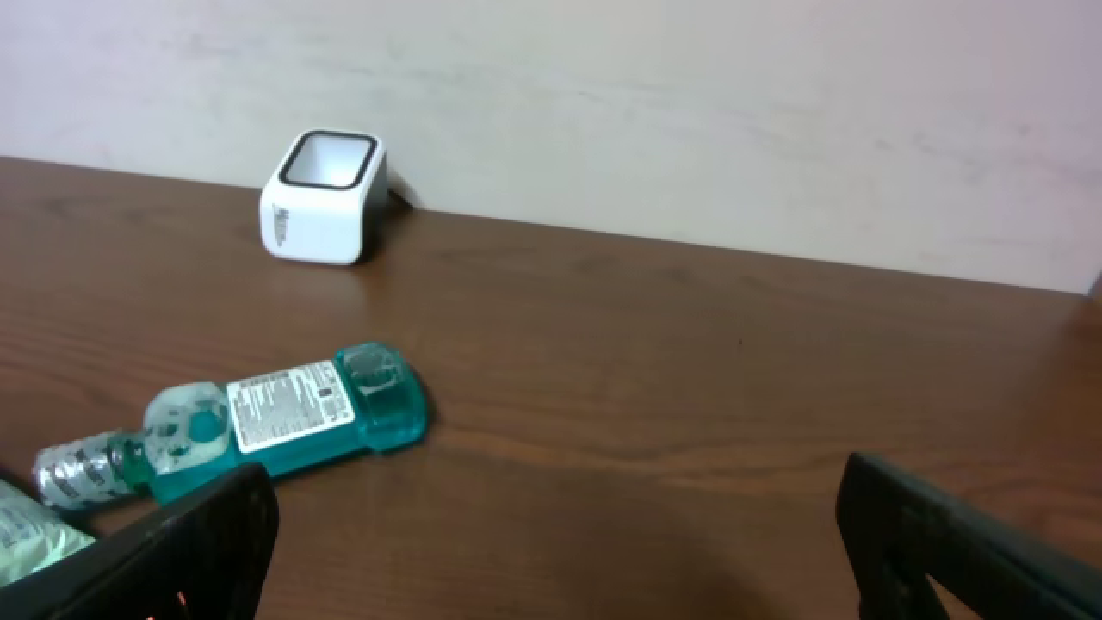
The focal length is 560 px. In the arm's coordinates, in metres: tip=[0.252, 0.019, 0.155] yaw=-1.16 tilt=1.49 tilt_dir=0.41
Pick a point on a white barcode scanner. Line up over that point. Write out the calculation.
White barcode scanner: at (324, 197)
Spot straight below the gripper: below the image
Offset right in the image ≈ -0.182 m
Offset up in the image ≈ 0.381 m
Image right, in the arm's axes = (cos(yaw), sin(yaw)) = (cos(-1.16), sin(-1.16)) = (0.399, -0.917)
Image up, in the arm's axes = (-sin(yaw), cos(yaw)) = (0.917, 0.399)
Move = offset right × image right + offset up × image up = -0.182 × (0.399, -0.917) + 0.381 × (0.917, 0.399) = (0.277, 0.319) m
New position = tip + move = (0.252, 0.019) + (0.277, 0.319) = (0.529, 0.338) m
Length of the move = √(0.277² + 0.319²) = 0.422 m
Lined up before the move (within 0.02 m)? 0.422 ≥ 0.02, so no
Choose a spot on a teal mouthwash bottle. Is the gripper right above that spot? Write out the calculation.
Teal mouthwash bottle: at (274, 422)
Spot straight below the gripper: below the image
Offset right in the image ≈ -0.129 m
Offset up in the image ≈ 0.149 m
Image right, in the arm's axes = (cos(yaw), sin(yaw)) = (cos(-1.16), sin(-1.16)) = (0.399, -0.917)
Image up, in the arm's axes = (-sin(yaw), cos(yaw)) = (0.917, 0.399)
Move = offset right × image right + offset up × image up = -0.129 × (0.399, -0.917) + 0.149 × (0.917, 0.399) = (0.085, 0.178) m
New position = tip + move = (0.252, 0.019) + (0.085, 0.178) = (0.337, 0.197) m
Length of the move = √(0.085² + 0.178²) = 0.197 m
Lined up (within 0.02 m)? 0.197 ≥ 0.02, so no
